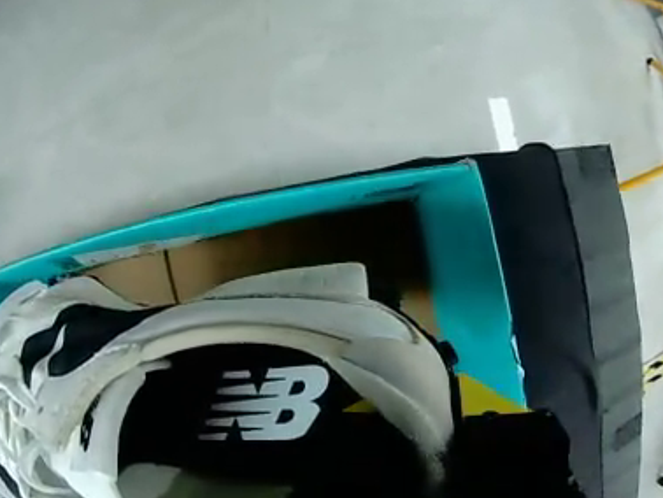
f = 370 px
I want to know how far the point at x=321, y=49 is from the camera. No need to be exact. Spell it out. One hundred twelve centimetres.
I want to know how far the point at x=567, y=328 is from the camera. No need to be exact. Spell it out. Thirty-seven centimetres.
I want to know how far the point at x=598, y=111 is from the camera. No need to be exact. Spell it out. One hundred seventeen centimetres.
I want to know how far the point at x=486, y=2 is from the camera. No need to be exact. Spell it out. One hundred fifteen centimetres.
